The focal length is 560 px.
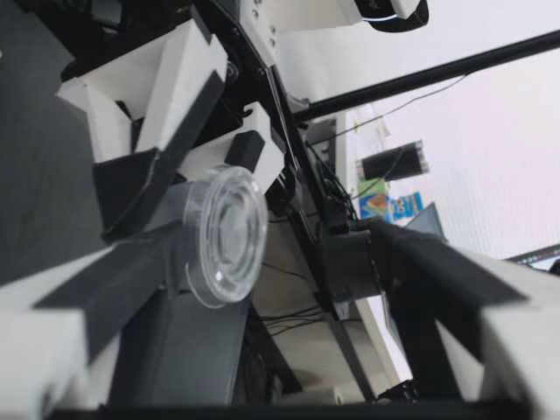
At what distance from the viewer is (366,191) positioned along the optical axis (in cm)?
127.5

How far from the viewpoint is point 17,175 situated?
0.928 feet

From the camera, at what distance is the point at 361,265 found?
0.746 m

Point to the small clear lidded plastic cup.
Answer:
[229, 234]

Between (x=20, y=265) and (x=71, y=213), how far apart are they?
0.052 metres

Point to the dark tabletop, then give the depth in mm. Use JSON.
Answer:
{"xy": [31, 131], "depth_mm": 300}

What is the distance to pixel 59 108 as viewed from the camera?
328 millimetres

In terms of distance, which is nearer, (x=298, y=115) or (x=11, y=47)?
(x=11, y=47)

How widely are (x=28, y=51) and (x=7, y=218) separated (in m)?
0.104

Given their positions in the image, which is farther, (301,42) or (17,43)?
(301,42)

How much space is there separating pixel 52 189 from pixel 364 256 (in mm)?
502

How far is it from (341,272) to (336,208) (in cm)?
11.8

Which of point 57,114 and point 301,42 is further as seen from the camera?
point 301,42

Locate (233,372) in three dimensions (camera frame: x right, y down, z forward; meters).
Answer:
(-0.054, 0.138, 0.466)

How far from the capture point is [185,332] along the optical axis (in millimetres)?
402

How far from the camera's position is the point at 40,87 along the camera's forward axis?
31.6cm

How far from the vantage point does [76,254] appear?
310 millimetres

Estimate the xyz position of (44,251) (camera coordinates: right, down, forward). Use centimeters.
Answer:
(-13.1, 2.3, 28.7)

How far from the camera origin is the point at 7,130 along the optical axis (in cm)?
28.3
